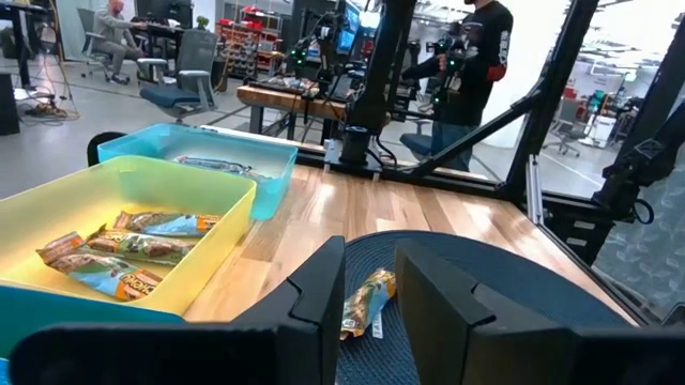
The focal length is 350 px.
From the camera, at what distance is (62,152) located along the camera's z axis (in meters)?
3.005

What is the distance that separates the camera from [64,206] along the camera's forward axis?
38.0cm

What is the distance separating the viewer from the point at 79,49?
4474 millimetres

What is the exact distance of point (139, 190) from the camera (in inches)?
19.34

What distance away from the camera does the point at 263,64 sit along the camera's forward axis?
172.12 inches

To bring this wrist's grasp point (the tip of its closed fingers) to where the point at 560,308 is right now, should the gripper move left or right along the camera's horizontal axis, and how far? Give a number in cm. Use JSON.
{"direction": "right", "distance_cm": 25.9}

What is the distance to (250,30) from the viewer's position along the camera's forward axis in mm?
4224

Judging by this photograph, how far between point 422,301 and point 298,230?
17.50 inches

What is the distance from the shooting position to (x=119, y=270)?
0.339 metres

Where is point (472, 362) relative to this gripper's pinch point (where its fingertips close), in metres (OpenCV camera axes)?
(0.011, 0.009, -0.053)

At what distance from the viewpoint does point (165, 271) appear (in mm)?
373

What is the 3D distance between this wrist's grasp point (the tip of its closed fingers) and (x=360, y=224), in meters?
0.458

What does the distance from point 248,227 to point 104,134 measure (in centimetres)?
34.4

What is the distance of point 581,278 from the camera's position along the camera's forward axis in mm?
517

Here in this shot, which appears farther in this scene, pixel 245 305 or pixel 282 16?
pixel 282 16

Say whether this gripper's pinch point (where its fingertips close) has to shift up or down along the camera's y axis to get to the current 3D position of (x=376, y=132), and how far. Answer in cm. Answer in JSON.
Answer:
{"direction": "up", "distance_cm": 15.4}

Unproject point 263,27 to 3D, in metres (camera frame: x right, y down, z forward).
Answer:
(-0.990, -2.054, 4.208)

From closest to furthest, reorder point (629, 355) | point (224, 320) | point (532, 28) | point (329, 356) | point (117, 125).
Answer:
point (629, 355), point (329, 356), point (224, 320), point (532, 28), point (117, 125)

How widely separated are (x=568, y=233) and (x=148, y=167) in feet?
2.945

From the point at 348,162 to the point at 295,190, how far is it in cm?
18.5

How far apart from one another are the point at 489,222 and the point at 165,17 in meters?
5.037

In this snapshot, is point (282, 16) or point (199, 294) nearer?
point (199, 294)

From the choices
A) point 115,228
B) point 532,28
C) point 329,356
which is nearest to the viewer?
point 329,356

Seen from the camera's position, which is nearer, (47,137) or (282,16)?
(47,137)

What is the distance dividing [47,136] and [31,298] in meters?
4.133

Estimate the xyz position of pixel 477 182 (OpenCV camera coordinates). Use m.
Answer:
(0.323, -0.032, 0.842)

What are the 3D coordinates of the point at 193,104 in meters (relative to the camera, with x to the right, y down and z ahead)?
(-1.749, -1.050, 3.975)
